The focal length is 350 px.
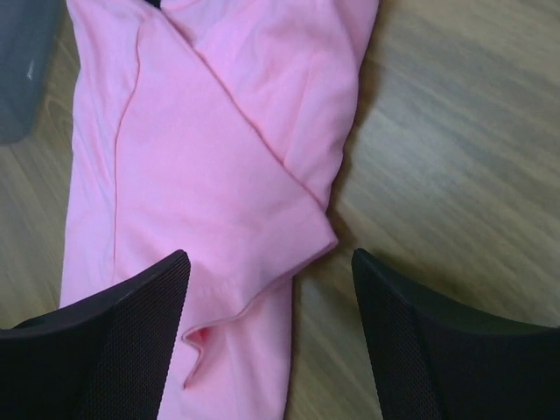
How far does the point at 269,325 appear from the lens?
180 mm

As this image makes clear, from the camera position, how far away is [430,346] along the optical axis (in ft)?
0.239

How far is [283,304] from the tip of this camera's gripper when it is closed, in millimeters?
39

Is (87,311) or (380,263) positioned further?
(380,263)

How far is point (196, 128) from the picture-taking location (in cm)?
20.6

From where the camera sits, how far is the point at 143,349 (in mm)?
102

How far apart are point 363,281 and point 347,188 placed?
0.149 ft

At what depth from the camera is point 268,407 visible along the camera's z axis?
18.1 cm

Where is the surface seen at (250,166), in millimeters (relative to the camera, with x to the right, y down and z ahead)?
(-16, -24, 182)

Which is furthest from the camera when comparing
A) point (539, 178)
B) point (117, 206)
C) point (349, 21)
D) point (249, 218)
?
point (117, 206)

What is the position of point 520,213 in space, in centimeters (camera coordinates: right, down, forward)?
(8.5, 0.0, 12.3)

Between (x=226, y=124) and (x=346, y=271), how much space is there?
10.2cm

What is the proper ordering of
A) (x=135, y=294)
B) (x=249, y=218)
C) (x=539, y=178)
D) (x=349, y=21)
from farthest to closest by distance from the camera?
(x=249, y=218) > (x=349, y=21) > (x=539, y=178) > (x=135, y=294)

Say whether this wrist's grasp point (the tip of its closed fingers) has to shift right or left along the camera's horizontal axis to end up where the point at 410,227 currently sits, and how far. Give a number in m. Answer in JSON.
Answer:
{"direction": "right", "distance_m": 0.059}

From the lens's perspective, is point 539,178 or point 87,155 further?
point 87,155

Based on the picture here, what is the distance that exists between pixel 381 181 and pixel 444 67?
5.0 cm

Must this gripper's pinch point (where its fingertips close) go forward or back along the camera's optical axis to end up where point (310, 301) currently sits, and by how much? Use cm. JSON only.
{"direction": "forward", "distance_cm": 2.3}

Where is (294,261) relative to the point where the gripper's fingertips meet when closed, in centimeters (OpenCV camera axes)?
(1.1, 0.4, 1.8)

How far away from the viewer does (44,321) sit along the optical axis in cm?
7.7

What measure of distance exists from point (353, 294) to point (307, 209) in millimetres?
45

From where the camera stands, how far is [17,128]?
0.325 m

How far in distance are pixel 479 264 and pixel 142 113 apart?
21.6cm

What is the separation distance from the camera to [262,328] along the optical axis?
0.601 ft

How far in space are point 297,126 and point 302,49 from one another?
0.034m

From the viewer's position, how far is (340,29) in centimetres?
14.4

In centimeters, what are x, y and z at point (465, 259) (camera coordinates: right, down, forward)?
(7.1, 1.8, 13.3)

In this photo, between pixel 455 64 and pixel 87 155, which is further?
pixel 87 155
